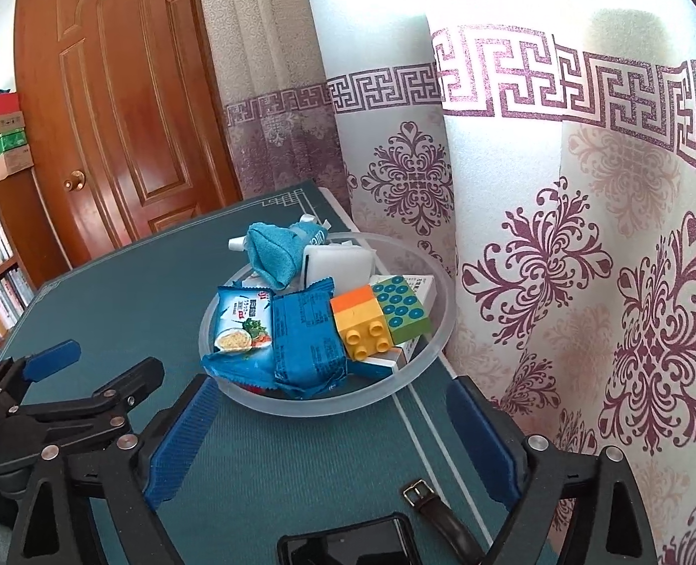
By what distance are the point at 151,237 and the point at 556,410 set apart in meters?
0.758

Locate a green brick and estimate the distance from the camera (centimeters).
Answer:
(403,310), 21.4 centimeters

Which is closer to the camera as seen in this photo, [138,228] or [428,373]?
[428,373]

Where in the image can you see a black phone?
(356,562)

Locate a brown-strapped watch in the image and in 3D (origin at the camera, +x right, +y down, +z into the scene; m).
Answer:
(441,512), at (0.053, 0.125, 0.128)

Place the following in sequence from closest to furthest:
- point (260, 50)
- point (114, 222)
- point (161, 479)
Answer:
1. point (161, 479)
2. point (260, 50)
3. point (114, 222)

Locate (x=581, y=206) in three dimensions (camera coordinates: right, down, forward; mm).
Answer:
(160, -53, 160)

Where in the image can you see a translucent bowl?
(431,352)

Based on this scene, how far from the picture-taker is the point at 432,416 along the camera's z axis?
0.194 metres

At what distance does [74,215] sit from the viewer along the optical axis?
2.447 ft

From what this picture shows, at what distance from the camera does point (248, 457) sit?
7.24 inches

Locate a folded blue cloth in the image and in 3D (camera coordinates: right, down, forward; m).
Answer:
(276, 253), at (-0.059, -0.024, 0.247)

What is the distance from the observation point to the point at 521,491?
53 millimetres

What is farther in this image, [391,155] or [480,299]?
[391,155]

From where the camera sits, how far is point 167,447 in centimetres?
6.5

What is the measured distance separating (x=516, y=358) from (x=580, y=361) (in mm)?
81

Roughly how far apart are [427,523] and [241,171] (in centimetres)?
63.9

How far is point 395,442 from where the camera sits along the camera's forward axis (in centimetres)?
18.3

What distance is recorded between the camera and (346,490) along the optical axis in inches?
6.28

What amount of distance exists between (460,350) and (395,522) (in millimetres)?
129

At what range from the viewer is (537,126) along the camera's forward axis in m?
0.116

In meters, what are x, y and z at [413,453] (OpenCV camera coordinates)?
(0.044, 0.110, 0.174)

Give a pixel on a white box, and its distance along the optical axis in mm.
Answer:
(338,263), 254 mm
